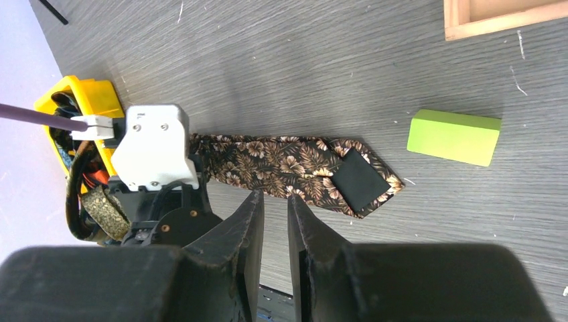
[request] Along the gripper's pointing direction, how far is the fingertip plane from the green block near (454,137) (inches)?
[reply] 1.9 in.
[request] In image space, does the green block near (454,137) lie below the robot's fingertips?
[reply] No.
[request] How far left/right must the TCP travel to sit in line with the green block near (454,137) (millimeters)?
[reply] Right by 113 mm.
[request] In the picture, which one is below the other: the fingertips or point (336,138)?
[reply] The fingertips.
